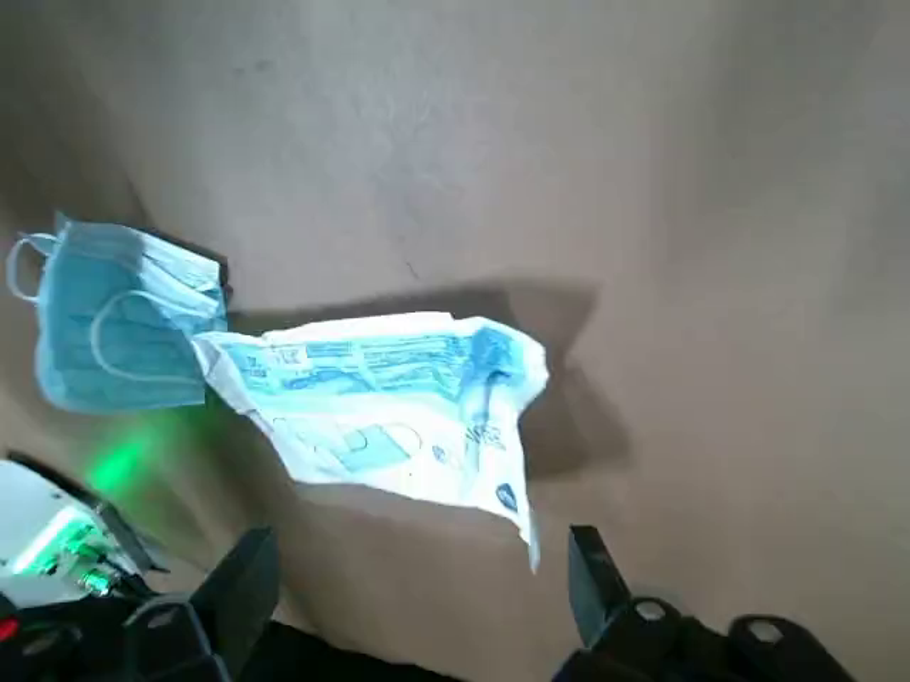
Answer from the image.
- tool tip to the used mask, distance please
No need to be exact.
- About 10 inches.
